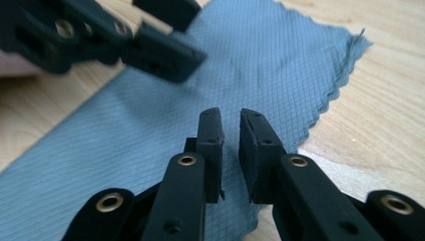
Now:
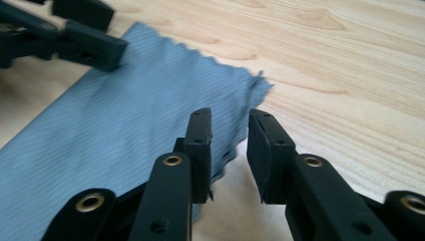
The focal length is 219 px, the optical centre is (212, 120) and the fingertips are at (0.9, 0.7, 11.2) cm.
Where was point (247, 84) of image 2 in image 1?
[346, 41]
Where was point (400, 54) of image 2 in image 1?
out of view
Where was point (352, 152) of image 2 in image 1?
out of view
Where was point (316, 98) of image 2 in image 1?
[413, 61]
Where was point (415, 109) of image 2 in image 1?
out of view
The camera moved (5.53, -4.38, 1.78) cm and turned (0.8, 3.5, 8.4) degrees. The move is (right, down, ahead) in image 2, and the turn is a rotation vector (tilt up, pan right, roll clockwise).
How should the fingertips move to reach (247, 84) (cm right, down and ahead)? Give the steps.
Match in image 1: (346, 41)
Lens distortion: small
Corrected for the turn = (346, 41) rotated by (-0.8, -3.5, -8.4) degrees = (316, 30)
Parallax in x = 316 − 247 = 69 px
Pixels from centre = 316 − 212 = 104 px
Depth = (focal length × move right − pixels from centre × move ahead) / parallax = (219 × 5.53 − 104 × 1.78) / 69 = (1211.07 − 185.12) / 69 = 1025.95 / 69 = 14.9 cm
Right of the camera = (x − centre x) × depth / focal length = (247 − 212) × 14.9 / 219 = 2.4 cm
Down from the camera = (y − centre y) × depth / focal length = (84 − 120) × 14.9 / 219 = -2.4 cm
From the fingertips = (right, down, depth) − fingertips = (2.4, -2.4, 14.9) − (0.9, 0.7, 11.2) = (1.5, -3.1, 3.7) cm
Is that point where the fingertips would close? no
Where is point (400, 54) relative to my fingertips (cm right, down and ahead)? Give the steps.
Match in image 1: out of view, so can't triangulate
Estimated depth ≈ 15.4 cm
Right of the camera ≈ 13.4 cm
Down from the camera ≈ -4.7 cm
From the fingertips = (right, down, depth) − fingertips = (13.4, -4.7, 15.4) − (0.9, 0.7, 11.2) = (12.5, -5.4, 4.2) cm
Is that point where the fingertips would close? no
